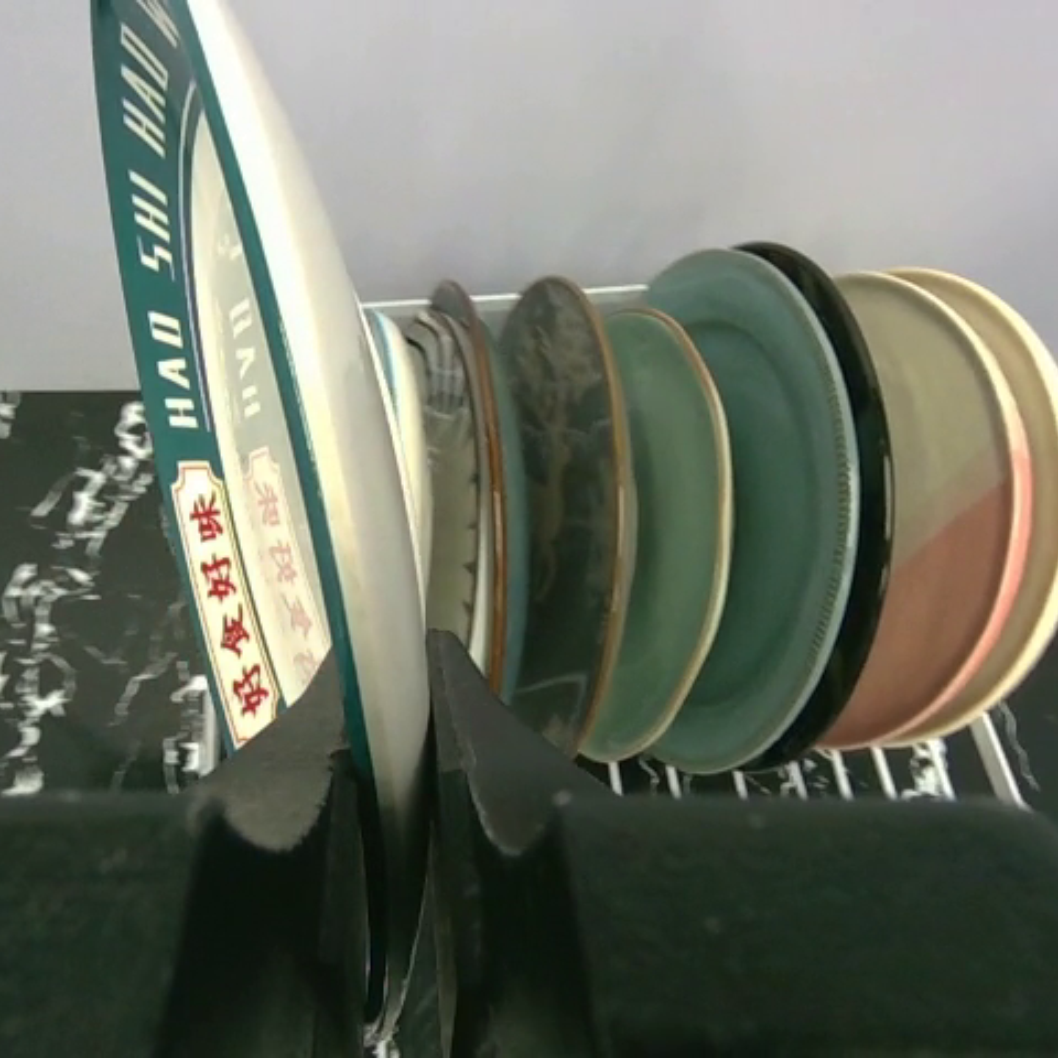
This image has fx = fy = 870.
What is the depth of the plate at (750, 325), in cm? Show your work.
Physical size: about 18.7 cm
Edge pixels: (750, 256), (758, 758)
Size in pixels = sqrt((758 - 750)^2 + (758 - 256)^2) = 502 px
Distance = focal length * physical size / size in pixels = 870 * 18.7 / 502 = 32.4 cm
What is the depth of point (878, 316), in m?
0.34
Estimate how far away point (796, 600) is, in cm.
29.9
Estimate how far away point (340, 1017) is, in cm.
7.9
